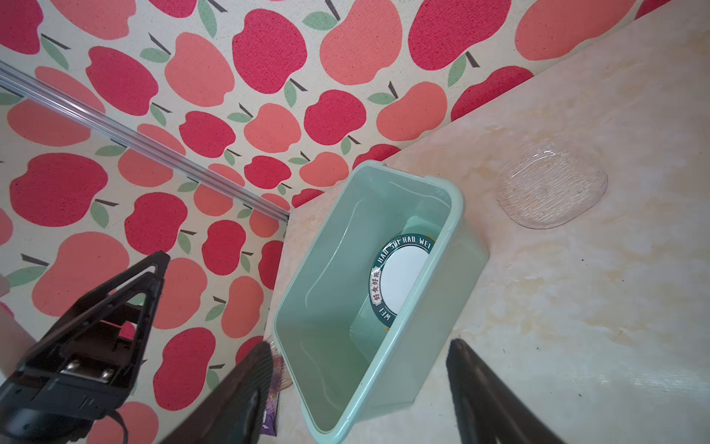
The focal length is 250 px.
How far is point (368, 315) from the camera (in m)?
0.569
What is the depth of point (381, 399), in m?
0.341
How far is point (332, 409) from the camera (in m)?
0.359
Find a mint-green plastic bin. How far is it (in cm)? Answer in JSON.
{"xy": [358, 367], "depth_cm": 48.4}
